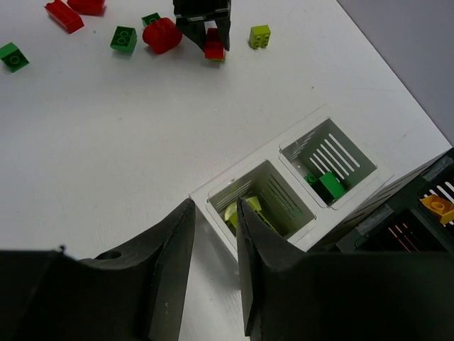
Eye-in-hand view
1. Would shifting the small green lego at (259, 38) to the left, in the camera's view, reduce its clearance from the small green brick at (125, 37)?
yes
2. If the image were spun half a turn in its own plane, would the small green lego at (259, 38) lie to the right or left of the small green brick at (125, 37)?
left
